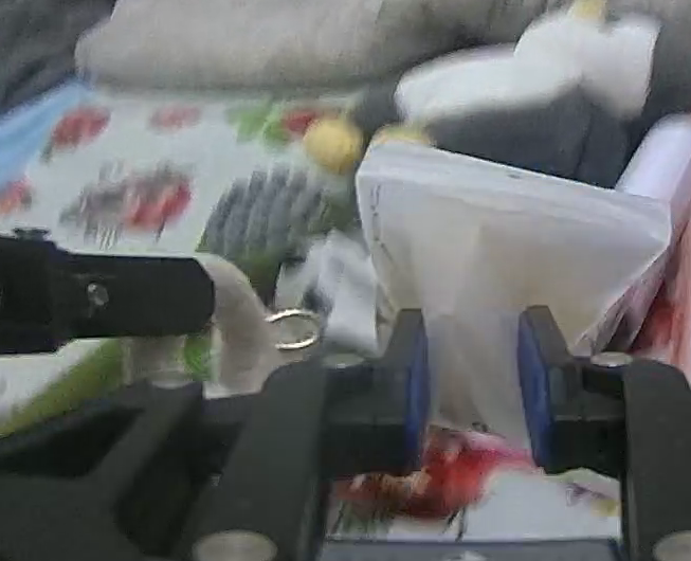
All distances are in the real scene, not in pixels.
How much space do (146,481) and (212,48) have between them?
2.593 ft

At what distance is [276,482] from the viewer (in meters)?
0.07

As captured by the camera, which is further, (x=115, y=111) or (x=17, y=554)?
(x=115, y=111)

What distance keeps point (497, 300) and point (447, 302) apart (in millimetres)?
10

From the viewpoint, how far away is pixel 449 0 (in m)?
0.71

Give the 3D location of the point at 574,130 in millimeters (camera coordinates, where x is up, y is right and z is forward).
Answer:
(102, 157, 518)

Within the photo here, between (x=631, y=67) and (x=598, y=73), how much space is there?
2.7cm

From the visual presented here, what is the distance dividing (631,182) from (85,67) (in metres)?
0.65

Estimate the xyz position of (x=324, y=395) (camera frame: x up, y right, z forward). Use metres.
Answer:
(-0.014, -0.003, 0.094)

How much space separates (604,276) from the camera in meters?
0.15

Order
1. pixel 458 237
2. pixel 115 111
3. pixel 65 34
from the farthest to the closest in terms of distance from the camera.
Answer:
pixel 65 34, pixel 115 111, pixel 458 237

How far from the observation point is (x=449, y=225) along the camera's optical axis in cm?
15.9

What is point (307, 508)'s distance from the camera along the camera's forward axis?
69mm

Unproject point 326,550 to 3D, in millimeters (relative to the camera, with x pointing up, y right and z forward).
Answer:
(-23, -2, 63)

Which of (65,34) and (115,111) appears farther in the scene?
(65,34)

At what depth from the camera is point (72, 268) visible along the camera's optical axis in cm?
13.7

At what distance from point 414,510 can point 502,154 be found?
0.23 metres

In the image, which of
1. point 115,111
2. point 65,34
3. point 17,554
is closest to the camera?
point 17,554

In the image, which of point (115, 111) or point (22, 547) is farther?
point (115, 111)

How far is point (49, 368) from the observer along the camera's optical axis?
0.53 meters

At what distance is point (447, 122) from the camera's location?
1.636 feet

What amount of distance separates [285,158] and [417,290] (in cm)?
53.1

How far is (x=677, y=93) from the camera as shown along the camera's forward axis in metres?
0.55
